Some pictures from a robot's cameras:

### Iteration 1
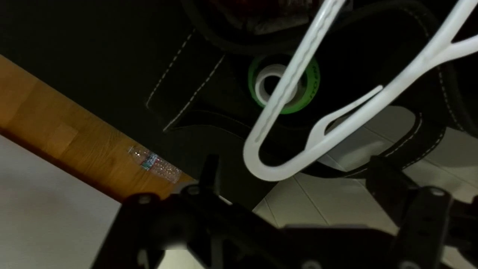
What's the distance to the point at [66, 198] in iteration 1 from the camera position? 806mm.

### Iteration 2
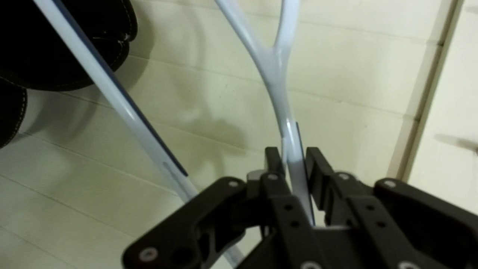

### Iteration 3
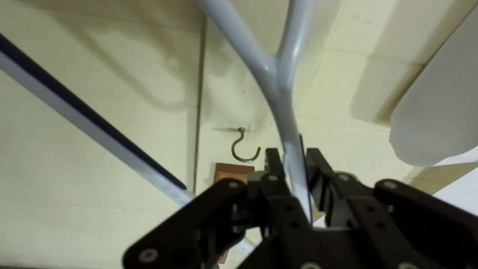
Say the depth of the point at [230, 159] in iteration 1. 529mm.
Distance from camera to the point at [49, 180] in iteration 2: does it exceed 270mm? Yes.
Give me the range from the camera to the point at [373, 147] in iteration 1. 470mm.
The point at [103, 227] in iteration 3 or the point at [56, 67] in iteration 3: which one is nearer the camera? The point at [56, 67] in iteration 3.
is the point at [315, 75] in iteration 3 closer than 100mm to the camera No.
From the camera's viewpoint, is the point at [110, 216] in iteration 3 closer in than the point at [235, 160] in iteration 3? No.
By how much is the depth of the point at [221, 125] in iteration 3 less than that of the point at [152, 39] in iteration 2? 142mm.
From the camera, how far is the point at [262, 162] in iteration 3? 310mm.
